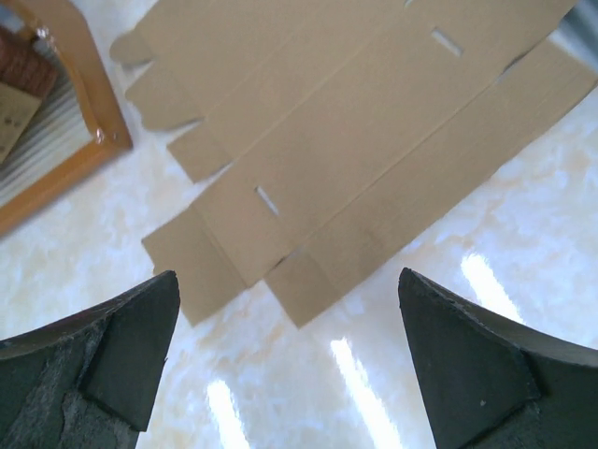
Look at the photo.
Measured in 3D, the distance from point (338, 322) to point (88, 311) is 186 millimetres.
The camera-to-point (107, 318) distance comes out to 93 millimetres.
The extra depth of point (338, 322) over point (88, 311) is 160 millimetres.
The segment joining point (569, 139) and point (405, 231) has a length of 118 millimetres.
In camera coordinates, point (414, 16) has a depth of 274 millimetres.
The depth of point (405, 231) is 254 millimetres.
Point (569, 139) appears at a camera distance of 232 millimetres.
